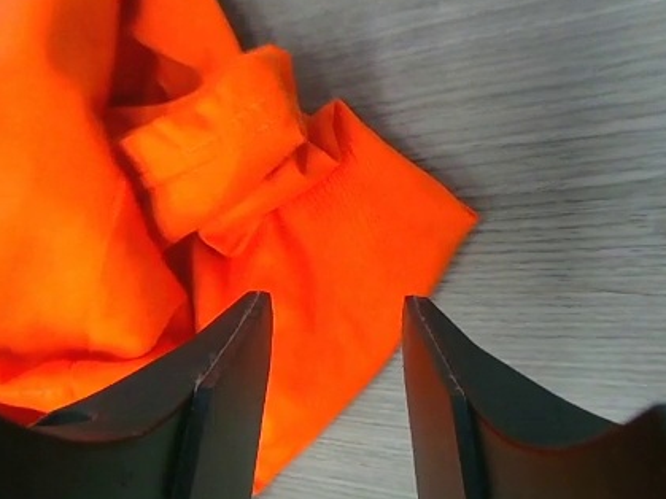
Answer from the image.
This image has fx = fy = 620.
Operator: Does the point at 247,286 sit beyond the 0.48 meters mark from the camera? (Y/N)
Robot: N
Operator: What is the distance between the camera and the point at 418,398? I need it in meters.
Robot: 0.111 meters
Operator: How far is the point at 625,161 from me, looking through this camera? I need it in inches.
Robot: 6.5 inches
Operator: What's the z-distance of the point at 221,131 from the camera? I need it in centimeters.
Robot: 17.7 centimeters
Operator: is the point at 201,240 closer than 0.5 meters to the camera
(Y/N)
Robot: Y
